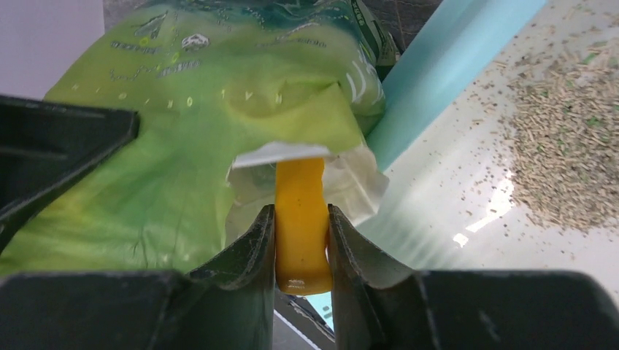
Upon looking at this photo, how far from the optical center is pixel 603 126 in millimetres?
223

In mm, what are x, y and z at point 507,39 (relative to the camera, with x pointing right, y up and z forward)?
(74, 51, 116)

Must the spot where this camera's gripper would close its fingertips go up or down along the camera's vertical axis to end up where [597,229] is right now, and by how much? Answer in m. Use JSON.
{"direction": "down", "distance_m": 0.025}

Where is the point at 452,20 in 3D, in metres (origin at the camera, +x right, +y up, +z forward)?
(0.073, 0.079, 0.158)

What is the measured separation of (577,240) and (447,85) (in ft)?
0.751

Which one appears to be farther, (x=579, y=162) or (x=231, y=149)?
(x=579, y=162)

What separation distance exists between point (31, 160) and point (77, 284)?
0.509ft

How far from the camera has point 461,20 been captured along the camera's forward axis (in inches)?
5.44

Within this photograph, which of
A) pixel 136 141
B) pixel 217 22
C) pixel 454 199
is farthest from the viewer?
pixel 454 199

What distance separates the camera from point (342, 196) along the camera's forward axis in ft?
0.525

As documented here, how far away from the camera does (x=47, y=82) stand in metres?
0.567

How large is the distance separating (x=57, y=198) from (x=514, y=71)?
1.012ft

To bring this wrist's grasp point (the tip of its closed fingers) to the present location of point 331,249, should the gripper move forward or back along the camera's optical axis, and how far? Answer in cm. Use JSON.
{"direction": "back", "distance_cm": 4.0}

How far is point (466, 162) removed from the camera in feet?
0.937

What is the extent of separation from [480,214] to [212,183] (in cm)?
26.3

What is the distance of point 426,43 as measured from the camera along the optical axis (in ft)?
0.569

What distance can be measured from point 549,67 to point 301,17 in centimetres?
18.9

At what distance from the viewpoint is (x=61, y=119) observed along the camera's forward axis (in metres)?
0.148

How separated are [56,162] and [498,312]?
0.179 metres

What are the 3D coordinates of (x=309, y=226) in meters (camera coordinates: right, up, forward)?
(0.000, -0.020, 0.122)

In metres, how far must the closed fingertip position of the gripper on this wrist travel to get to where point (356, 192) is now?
0.031

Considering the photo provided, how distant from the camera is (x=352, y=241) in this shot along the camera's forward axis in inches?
3.87

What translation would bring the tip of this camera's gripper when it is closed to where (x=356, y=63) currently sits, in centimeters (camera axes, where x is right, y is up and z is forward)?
(2.5, 7.2, 0.2)

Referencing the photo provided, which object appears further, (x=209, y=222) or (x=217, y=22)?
(x=217, y=22)

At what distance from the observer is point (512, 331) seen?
0.100 ft

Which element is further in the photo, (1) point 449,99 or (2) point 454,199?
(2) point 454,199

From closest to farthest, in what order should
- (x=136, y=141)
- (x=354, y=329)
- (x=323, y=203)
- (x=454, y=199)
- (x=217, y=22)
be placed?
1. (x=354, y=329)
2. (x=323, y=203)
3. (x=136, y=141)
4. (x=217, y=22)
5. (x=454, y=199)
